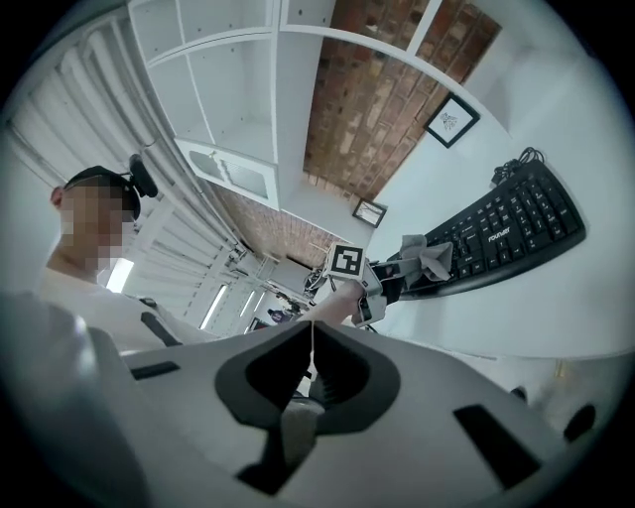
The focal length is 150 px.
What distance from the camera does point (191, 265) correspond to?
2.368 m

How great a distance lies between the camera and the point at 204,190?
5.107ft

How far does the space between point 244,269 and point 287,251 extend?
71.77 inches

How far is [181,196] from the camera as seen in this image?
1279mm

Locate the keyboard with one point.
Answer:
(511,232)

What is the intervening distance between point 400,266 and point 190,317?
13.688ft

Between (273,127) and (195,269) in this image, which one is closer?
(273,127)

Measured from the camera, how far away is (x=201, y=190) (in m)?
1.488

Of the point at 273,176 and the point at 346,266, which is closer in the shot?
the point at 346,266

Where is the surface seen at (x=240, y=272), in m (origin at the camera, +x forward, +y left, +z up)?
(3.910, 2.076, -0.591)

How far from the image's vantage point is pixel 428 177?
0.426 meters

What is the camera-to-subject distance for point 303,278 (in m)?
2.808

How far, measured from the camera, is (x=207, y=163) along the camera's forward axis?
2.065 ft

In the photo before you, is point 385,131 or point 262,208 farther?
point 262,208

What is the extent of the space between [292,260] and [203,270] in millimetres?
1980

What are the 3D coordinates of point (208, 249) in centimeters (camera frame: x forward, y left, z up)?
(271.0, 218.4, 3.5)

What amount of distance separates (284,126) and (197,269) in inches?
128.68

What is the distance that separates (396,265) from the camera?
0.261 metres
